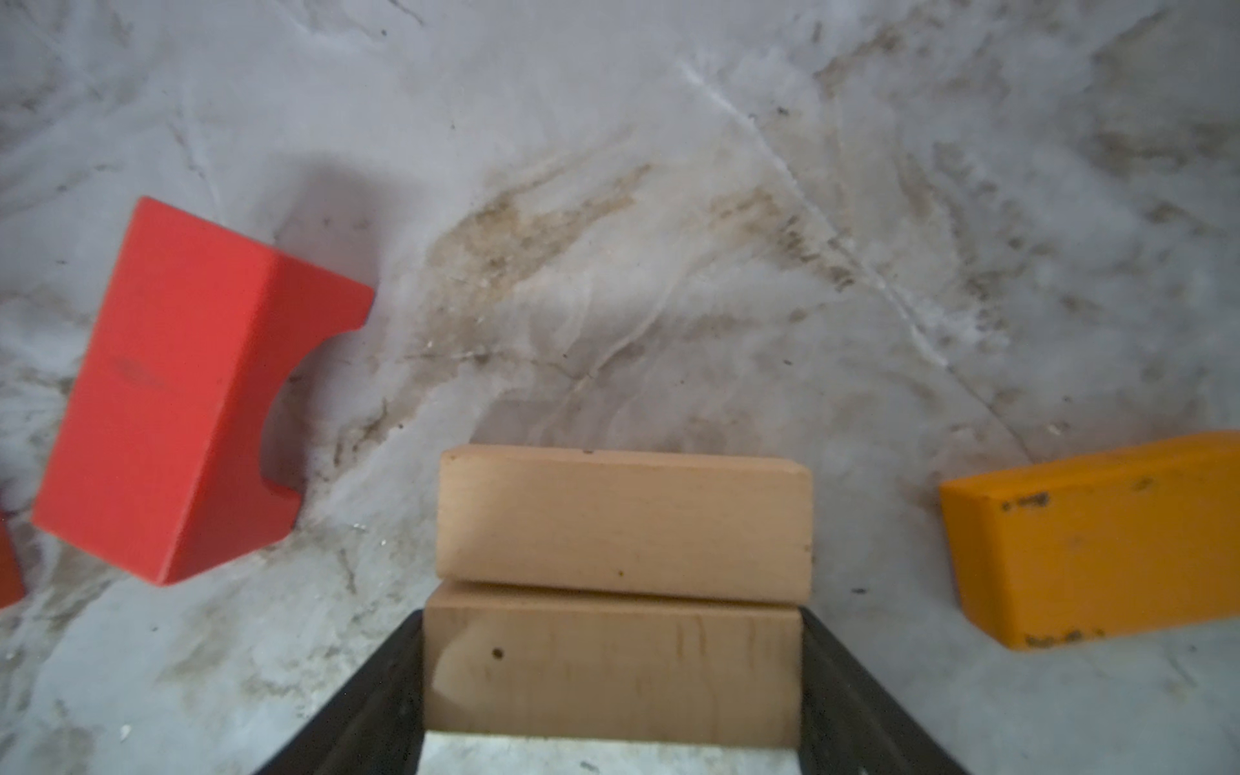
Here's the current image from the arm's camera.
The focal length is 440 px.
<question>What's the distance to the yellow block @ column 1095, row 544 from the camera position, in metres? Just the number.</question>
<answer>0.08</answer>
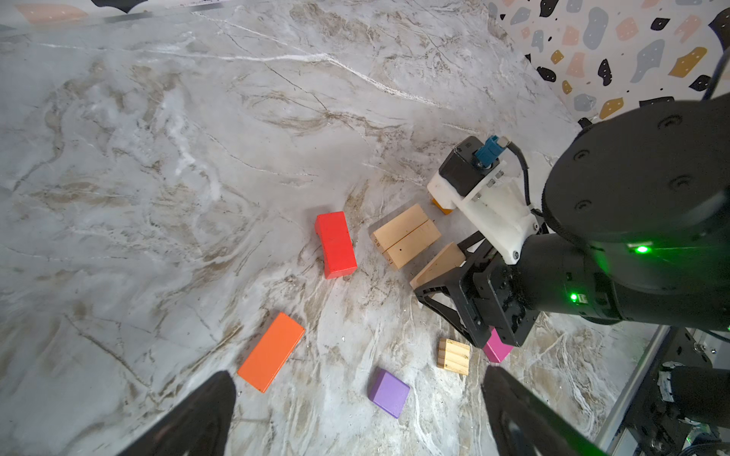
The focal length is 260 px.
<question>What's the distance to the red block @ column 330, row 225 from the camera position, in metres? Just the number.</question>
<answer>0.27</answer>
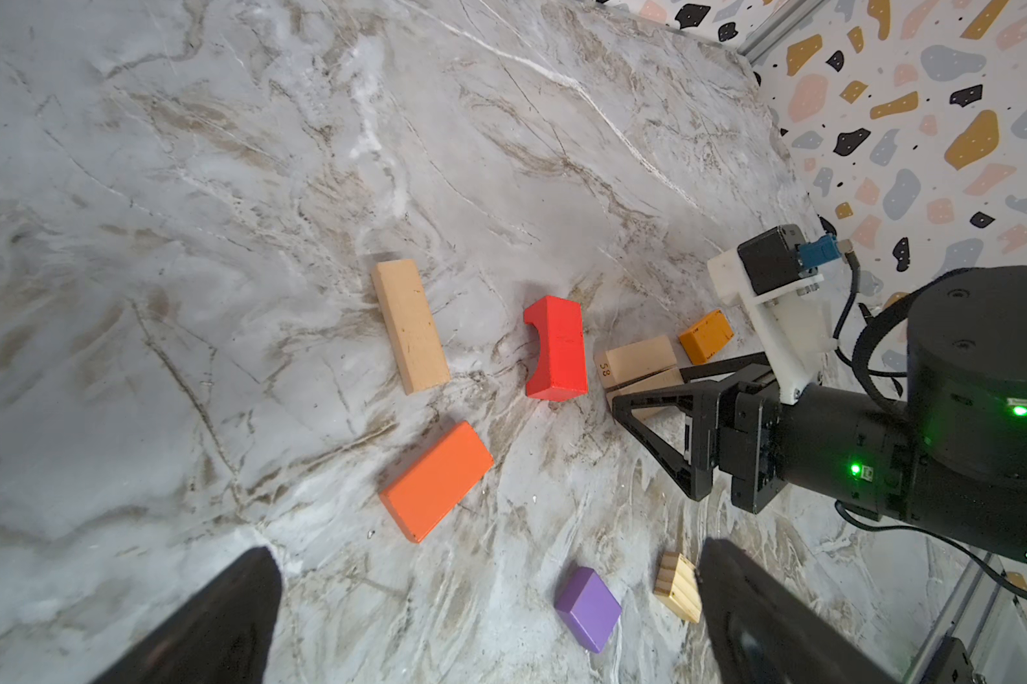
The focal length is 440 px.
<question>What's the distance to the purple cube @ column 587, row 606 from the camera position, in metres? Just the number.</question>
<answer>0.26</answer>
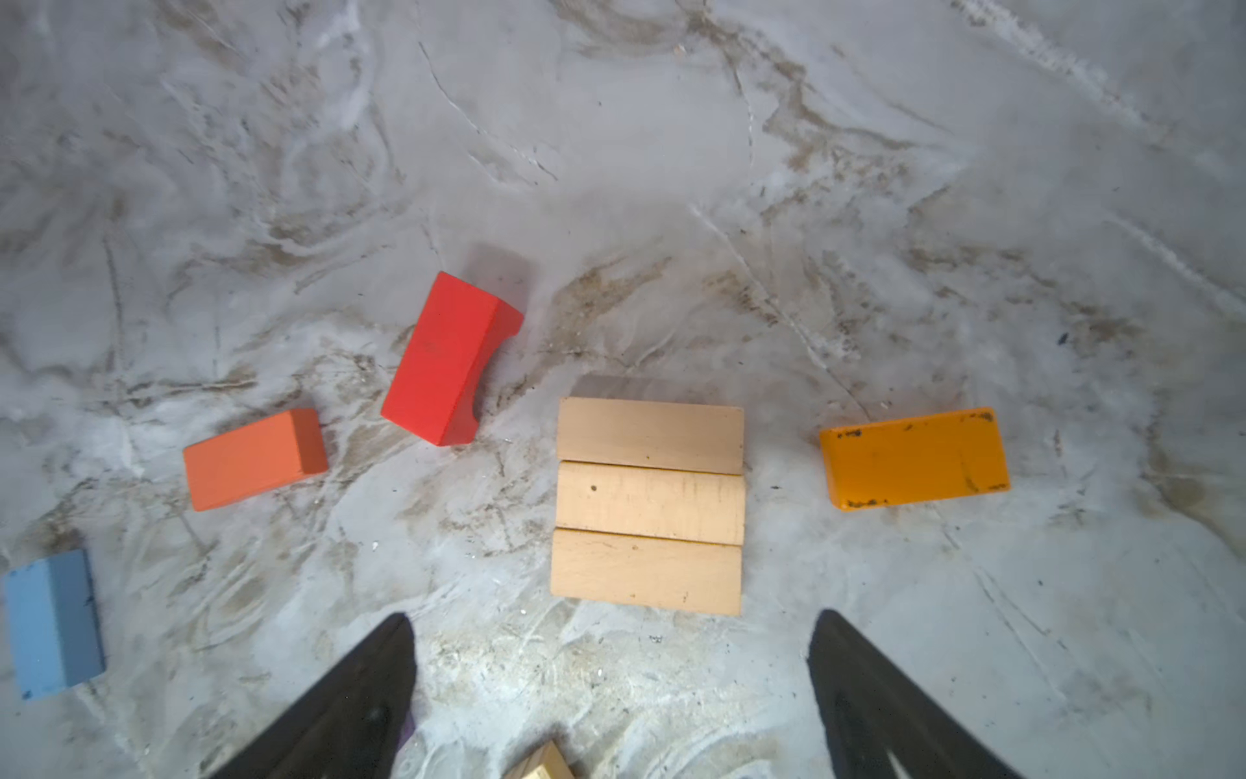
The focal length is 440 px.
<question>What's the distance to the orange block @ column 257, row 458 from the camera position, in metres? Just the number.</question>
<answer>0.20</answer>
